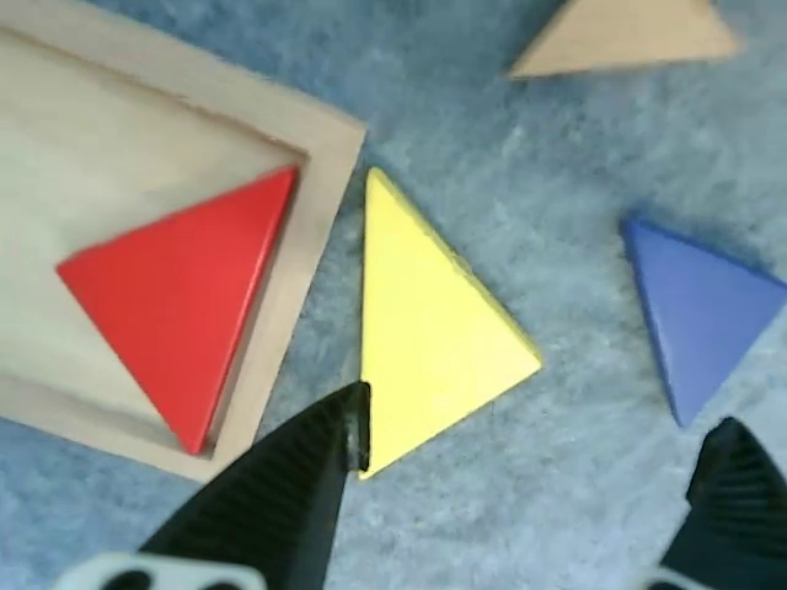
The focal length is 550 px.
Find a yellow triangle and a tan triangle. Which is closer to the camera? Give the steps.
Yellow triangle: pixel (424, 326), depth ≈ 14.8 cm
Tan triangle: pixel (621, 31), depth ≈ 11.3 cm
Depths: 11.3 < 14.8
Answer: tan triangle
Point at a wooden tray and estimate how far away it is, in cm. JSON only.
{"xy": [312, 232], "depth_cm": 13.8}
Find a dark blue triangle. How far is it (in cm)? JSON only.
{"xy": [701, 309], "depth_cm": 14.1}
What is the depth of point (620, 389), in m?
0.16
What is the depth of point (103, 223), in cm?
14.5
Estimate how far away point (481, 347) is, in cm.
15.0
